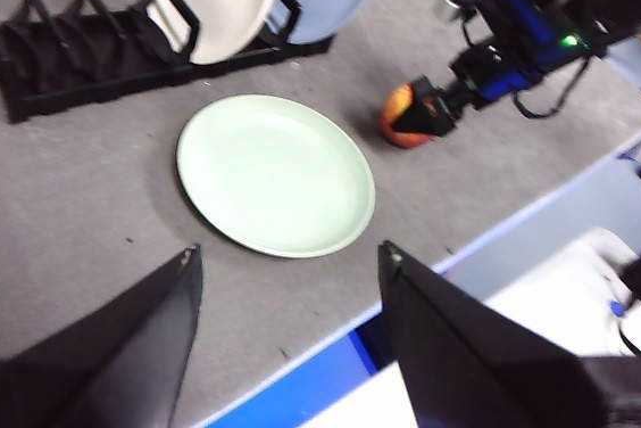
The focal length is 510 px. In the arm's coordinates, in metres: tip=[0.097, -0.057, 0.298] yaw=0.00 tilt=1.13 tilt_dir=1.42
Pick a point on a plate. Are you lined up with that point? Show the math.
Plate: pixel (275, 174)
Going straight down, the gripper lands: below the image
Error right in the image ≈ 0.068 m
Error up in the image ≈ 0.285 m
Image right, in the arm's axes = (cos(yaw), sin(yaw)) = (cos(0.00), sin(0.00)) = (1.000, 0.000)
Image up, in the arm's axes = (-sin(yaw), cos(yaw)) = (0.000, 1.000)
Move = error right · image right + error up · image up = 0.068 · (1.000, 0.000) + 0.285 · (0.000, 1.000) = (0.068, 0.285) m
New position = tip + move = (0.097, -0.057) + (0.068, 0.285) = (0.165, 0.228) m
Distance to move = √(0.068² + 0.285²) = 0.293 m
Lined up (within 0.02 m)? 0.293 ≥ 0.02, so no
